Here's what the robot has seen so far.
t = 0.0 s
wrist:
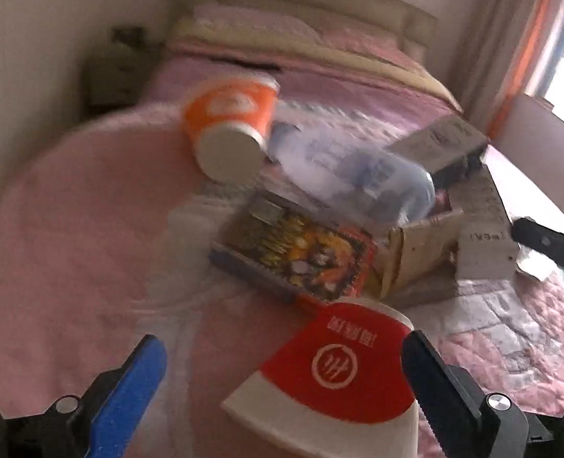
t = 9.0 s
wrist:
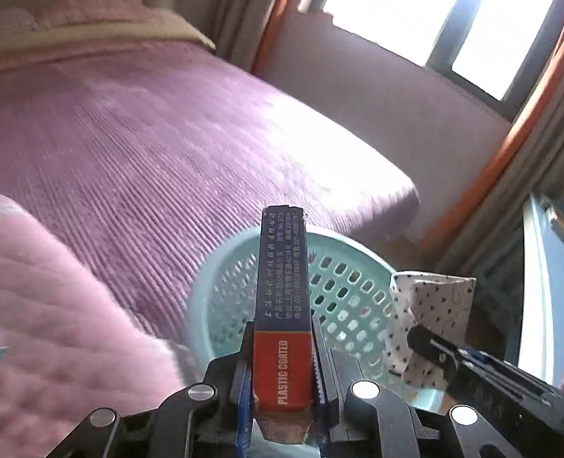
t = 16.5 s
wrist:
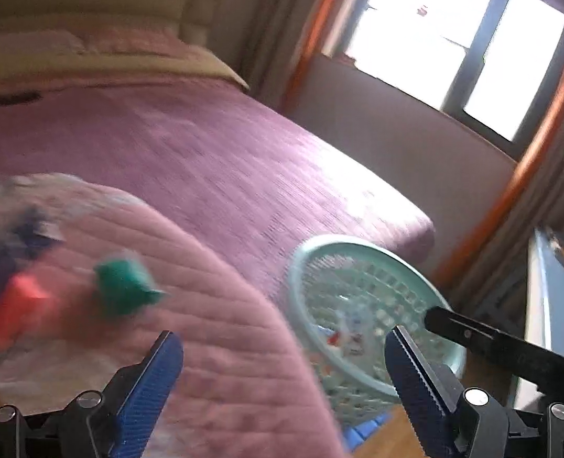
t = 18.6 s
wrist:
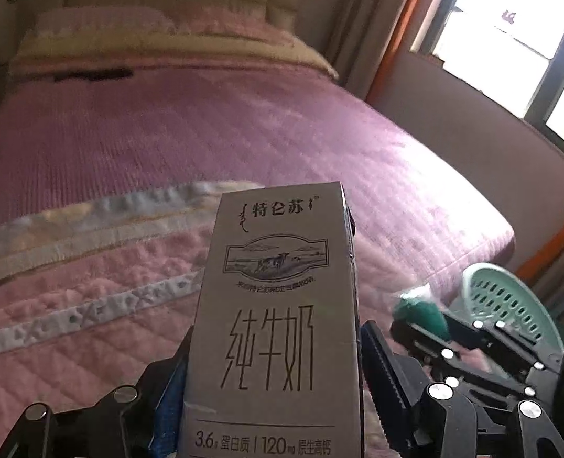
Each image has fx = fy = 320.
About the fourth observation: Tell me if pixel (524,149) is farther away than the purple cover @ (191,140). Yes.
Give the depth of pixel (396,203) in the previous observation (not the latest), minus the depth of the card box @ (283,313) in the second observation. 1110 millimeters.
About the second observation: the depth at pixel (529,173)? 1193 millimeters.
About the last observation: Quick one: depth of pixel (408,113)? 2054 millimeters.
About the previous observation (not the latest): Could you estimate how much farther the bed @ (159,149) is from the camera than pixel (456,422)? 832 millimeters.
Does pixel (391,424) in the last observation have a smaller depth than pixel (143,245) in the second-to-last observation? Yes.
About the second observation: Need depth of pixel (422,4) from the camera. 1445 millimeters.
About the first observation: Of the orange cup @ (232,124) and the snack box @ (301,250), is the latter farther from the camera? No.
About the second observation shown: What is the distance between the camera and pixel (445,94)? 1441 millimeters.
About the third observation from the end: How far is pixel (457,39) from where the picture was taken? 1400 millimeters.
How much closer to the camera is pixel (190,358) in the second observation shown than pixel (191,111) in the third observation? 1055 millimeters.
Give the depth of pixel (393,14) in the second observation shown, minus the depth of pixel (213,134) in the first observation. 1350 millimeters.
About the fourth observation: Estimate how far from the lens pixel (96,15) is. 1093 millimeters.
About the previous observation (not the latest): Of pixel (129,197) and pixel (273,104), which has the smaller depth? Pixel (129,197).
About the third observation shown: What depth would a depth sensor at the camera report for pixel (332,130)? 2153 millimeters.
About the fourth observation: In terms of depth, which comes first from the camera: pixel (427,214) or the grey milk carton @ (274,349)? The grey milk carton @ (274,349).
